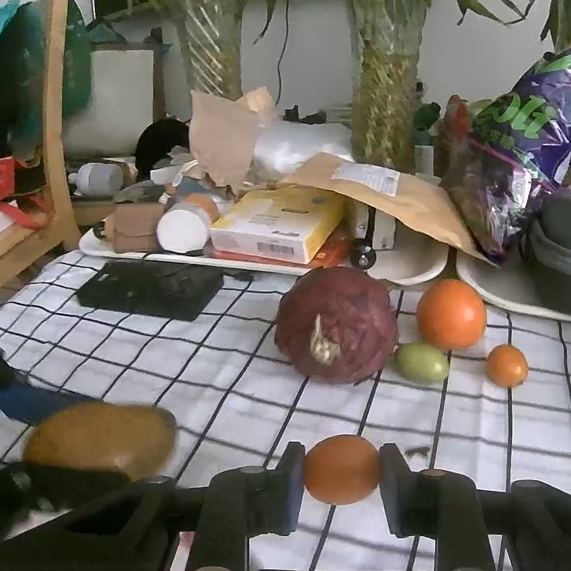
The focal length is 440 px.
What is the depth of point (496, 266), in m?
0.36
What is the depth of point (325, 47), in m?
0.83
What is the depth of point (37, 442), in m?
0.14
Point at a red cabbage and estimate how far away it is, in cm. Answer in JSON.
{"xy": [337, 325], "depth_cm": 25.2}
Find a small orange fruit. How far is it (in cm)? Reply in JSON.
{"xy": [341, 468], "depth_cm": 12.9}
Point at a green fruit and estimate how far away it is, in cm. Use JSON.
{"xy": [422, 362], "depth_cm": 28.3}
